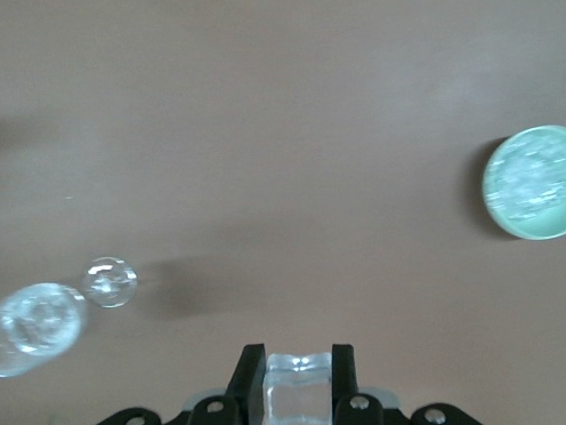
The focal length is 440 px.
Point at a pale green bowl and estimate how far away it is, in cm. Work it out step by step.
Position in the image: (564, 217)
Endpoints: (543, 126), (543, 239)
Size in pixels = 239 - 126 = 113 px
Physical size ≈ 13.7 cm
Depth = focal length * physical size / size in pixels = 440 * 13.7 / 113 = 53.3 cm
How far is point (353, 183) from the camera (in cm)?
57.7
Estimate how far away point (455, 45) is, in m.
0.555
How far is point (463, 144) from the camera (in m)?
0.569
